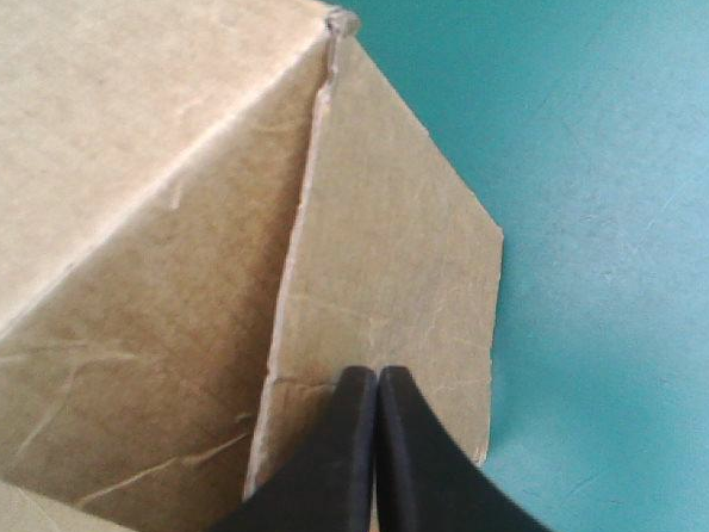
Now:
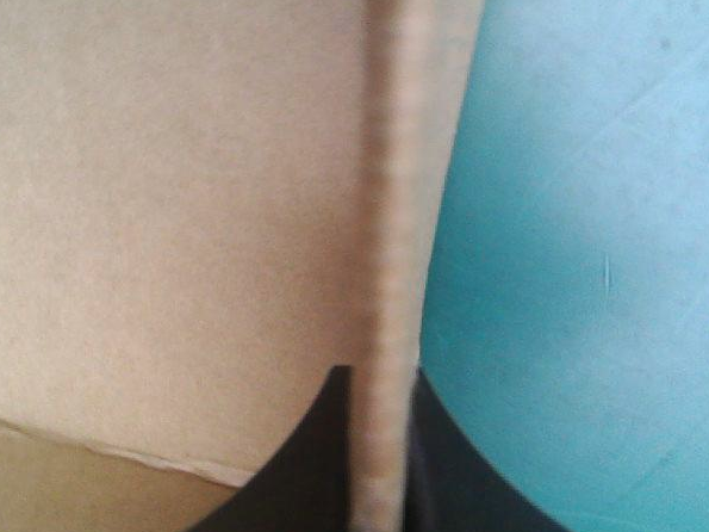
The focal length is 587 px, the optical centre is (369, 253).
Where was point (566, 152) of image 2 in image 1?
[693, 161]
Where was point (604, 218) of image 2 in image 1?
out of view
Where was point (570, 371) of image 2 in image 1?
[690, 300]
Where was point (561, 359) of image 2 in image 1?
[684, 291]
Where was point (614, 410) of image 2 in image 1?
out of view
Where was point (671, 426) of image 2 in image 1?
out of view
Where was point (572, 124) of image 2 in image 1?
[697, 145]
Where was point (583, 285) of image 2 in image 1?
[701, 243]
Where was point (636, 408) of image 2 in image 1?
out of view
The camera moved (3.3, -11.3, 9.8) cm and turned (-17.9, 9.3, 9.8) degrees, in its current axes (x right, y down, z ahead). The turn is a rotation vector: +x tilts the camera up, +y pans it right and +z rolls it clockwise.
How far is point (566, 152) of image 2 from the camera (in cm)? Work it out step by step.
In image 1: (693, 161)
Lens distortion: small
With the camera's turn undone = (693, 161) rotated by (17.9, -9.3, -9.8) degrees = (570, -79)
Parallax in y = -79 - 152 = -231 px
Pixels from centre = -79 - 253 = -332 px
Depth = (focal length * move down - pixels from centre * move ahead) / parallax = (587 * (-11.3) - (-332) * 9.8) / (-231) = (-6633.1 - (-3253.6)) / (-231) = -3379.5 / (-231) = 14.6 cm
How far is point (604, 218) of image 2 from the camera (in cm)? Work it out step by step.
In image 1: out of view, so can't triangulate
Estimated depth ~ 15.1 cm
